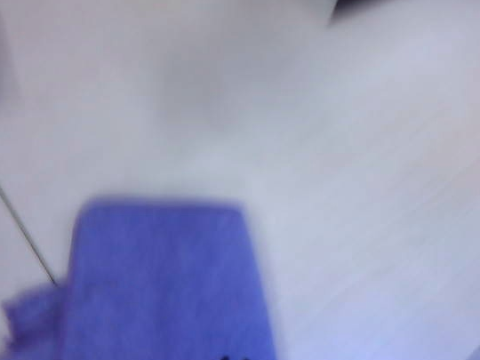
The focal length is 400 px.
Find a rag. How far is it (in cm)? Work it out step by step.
Location: (160, 300)
Edges: (5, 307), (266, 307)
Span in pixels = 266 − 5 = 261 px
Real span ≈ 16.7 cm
Distance from the camera = focal length × real span / span in pixels = 400 × 16.7 / 261 = 25.6 cm
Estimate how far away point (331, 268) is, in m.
0.327
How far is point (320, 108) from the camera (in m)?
0.367
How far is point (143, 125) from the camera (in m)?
0.317
